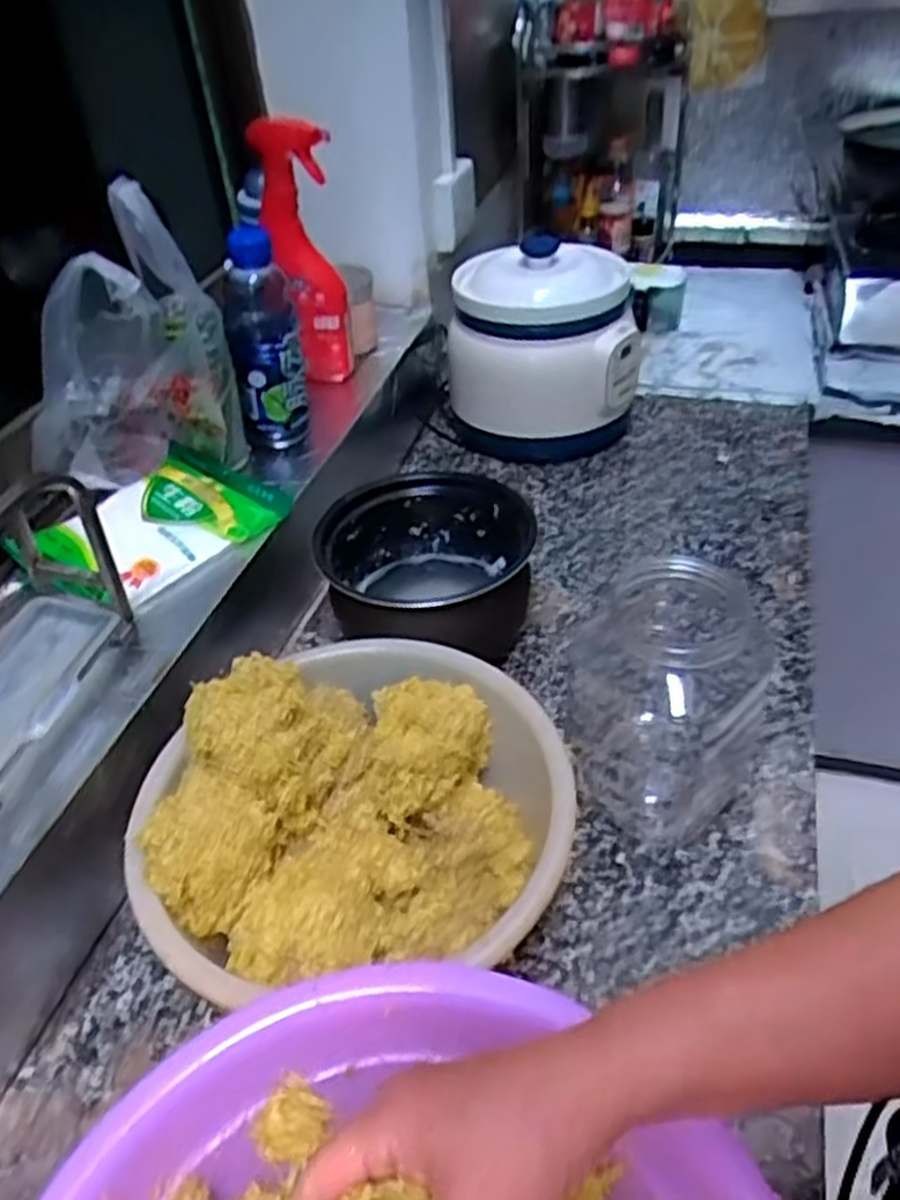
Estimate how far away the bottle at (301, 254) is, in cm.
90.0
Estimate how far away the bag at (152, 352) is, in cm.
74.3
